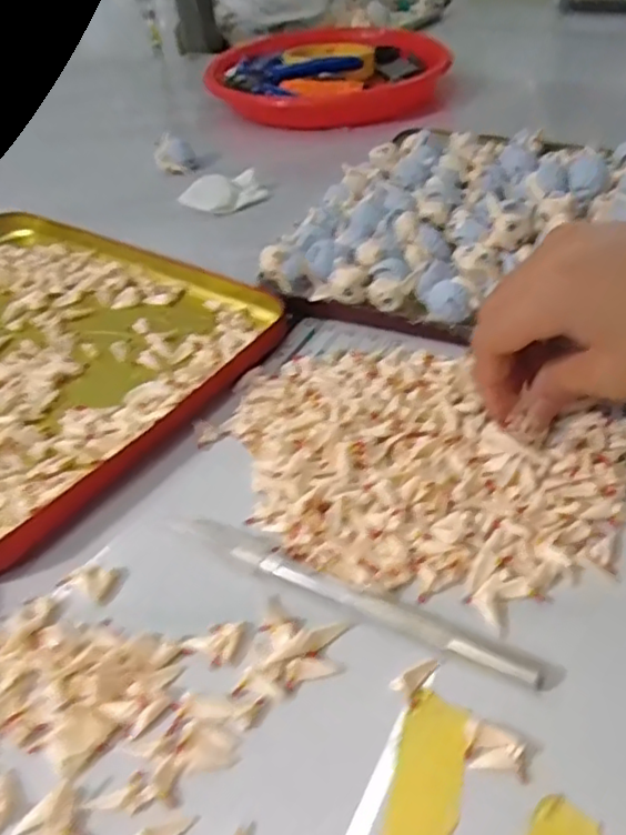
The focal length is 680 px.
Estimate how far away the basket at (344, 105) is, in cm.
63.2
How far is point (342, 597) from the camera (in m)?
0.238
